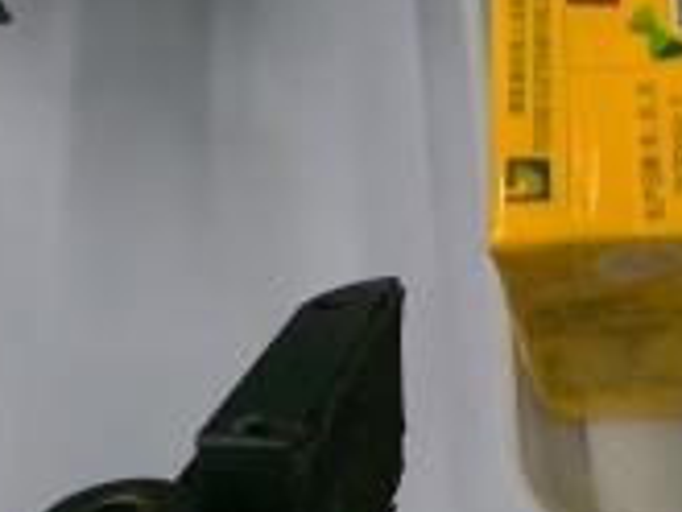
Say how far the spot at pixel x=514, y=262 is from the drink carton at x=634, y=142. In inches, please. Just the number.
1
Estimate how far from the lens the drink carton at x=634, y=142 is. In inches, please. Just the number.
5
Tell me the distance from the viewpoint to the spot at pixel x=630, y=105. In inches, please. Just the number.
5
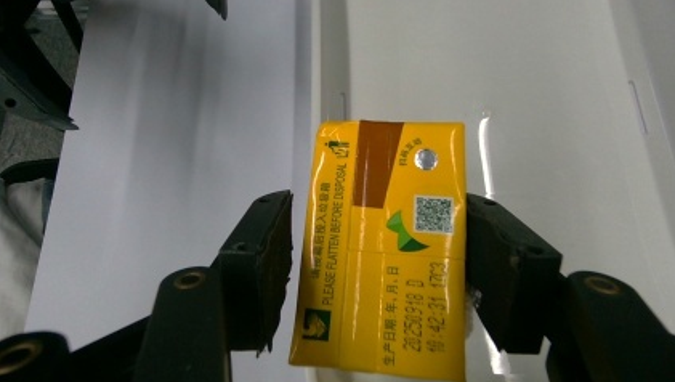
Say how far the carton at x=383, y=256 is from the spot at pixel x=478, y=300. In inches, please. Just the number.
1
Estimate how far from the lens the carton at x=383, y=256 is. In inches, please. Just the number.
3
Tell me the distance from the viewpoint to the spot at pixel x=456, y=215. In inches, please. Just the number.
3
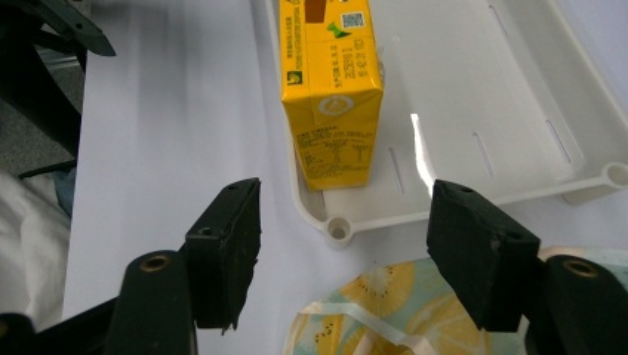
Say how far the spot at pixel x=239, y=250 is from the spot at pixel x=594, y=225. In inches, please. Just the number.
9
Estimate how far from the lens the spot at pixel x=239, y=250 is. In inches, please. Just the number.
3
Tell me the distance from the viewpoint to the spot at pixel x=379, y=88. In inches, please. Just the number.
5
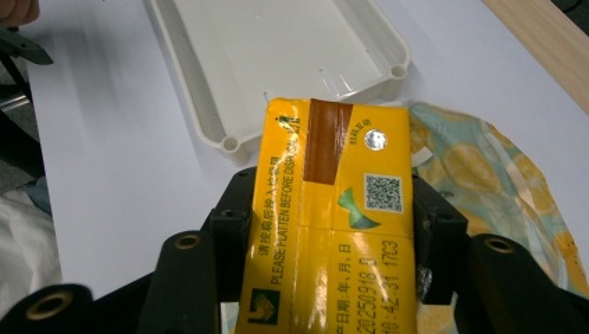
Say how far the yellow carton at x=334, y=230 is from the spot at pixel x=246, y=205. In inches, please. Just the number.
1
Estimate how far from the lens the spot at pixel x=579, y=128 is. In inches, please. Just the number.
11
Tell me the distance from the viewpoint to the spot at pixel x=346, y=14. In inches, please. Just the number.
13
